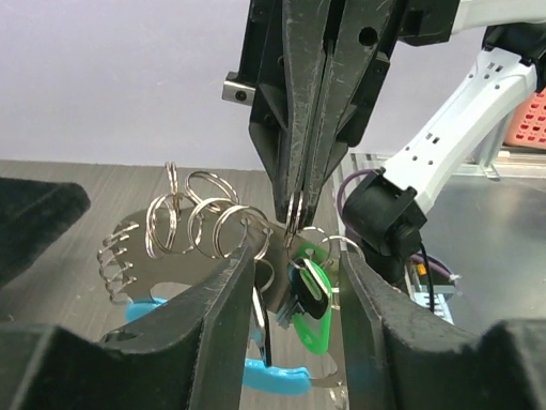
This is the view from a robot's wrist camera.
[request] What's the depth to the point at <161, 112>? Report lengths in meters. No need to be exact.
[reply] 0.76 m.
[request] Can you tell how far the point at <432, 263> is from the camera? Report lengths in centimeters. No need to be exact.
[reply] 57 cm.
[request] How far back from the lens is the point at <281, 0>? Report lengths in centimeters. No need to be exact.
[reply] 18 cm.
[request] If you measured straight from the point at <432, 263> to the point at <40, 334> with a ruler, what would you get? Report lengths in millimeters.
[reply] 589 mm.
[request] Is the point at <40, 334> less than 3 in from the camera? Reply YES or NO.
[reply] YES.
